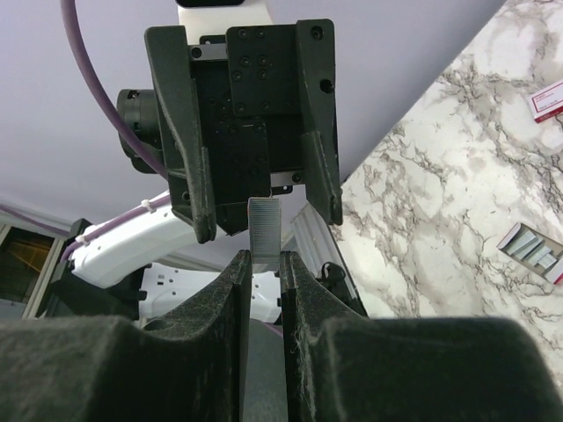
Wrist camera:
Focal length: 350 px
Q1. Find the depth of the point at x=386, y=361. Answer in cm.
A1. 3.2

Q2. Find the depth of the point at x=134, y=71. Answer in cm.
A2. 55.5

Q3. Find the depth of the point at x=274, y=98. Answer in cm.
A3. 19.9

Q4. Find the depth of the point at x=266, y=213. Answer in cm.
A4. 13.8

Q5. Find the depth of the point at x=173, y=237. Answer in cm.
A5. 37.2

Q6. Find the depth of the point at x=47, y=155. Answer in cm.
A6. 62.7

